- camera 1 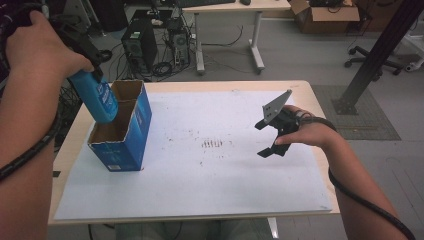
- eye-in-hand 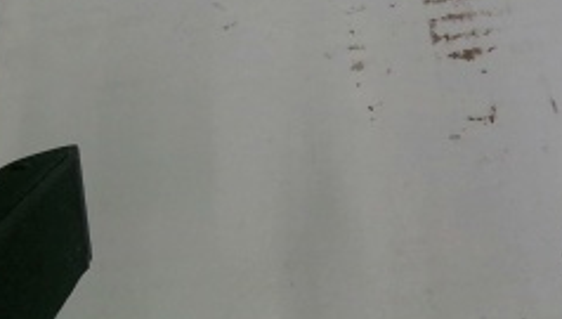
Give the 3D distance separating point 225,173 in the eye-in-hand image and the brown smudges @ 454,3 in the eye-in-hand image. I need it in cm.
~14.5 cm
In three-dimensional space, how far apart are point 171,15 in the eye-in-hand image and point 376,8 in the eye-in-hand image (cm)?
~10.6 cm
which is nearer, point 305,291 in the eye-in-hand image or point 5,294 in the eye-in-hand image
Point 5,294 in the eye-in-hand image
